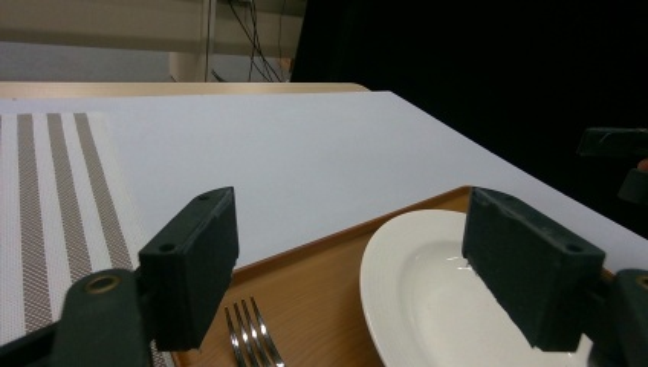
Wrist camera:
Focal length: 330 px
- Which is nearer in depth, the point at (188, 161) or the point at (338, 257)? Answer in JSON.
- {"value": "point at (338, 257)"}
- Find which of the point at (581, 213) and the point at (123, 170) lies farther from the camera. Answer in JSON.
- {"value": "point at (581, 213)"}
- How far is the point at (343, 130) from where the picture was taken, in millimeters? Answer in JSON.
- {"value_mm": 498}
- What's the depth of the point at (494, 274) in this frame, in millimeters? Answer in JSON.
- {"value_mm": 85}
